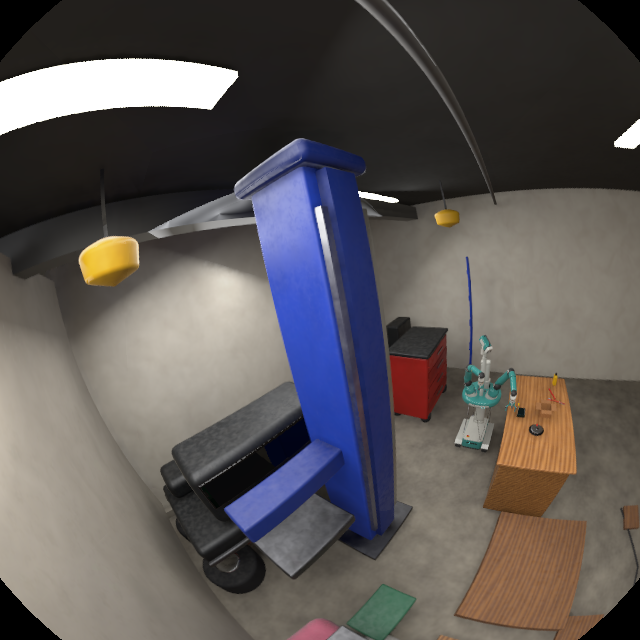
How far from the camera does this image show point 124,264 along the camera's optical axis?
0.787 metres

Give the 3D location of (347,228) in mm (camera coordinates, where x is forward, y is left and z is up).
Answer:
(1162, -136, 452)

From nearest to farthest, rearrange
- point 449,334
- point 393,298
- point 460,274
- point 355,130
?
point 355,130 → point 460,274 → point 449,334 → point 393,298

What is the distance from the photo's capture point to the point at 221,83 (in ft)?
1.669

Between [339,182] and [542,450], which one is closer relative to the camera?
[339,182]

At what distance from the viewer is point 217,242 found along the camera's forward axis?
9.777ft

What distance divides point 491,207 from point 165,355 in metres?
5.503

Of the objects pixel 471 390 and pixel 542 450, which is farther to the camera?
pixel 471 390

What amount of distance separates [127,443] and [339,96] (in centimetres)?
368.9

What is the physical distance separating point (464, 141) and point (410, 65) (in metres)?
1.091

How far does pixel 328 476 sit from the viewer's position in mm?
1437

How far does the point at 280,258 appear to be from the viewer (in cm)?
131.9

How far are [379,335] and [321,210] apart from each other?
76.3 centimetres

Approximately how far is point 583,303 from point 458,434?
130.26 inches

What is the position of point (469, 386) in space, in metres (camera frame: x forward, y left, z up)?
(2.636, -1.870, -0.832)

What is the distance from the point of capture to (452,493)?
211.8 cm

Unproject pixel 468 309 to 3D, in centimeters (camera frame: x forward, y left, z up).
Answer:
(427.6, -292.2, 20.7)

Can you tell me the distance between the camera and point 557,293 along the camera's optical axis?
292.7cm

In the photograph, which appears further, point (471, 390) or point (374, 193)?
point (374, 193)

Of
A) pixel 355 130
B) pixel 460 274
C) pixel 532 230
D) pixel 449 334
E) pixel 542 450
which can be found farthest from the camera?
pixel 449 334

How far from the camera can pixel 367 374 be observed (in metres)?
1.329

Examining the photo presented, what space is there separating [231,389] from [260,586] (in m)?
2.571

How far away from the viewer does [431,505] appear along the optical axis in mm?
2066
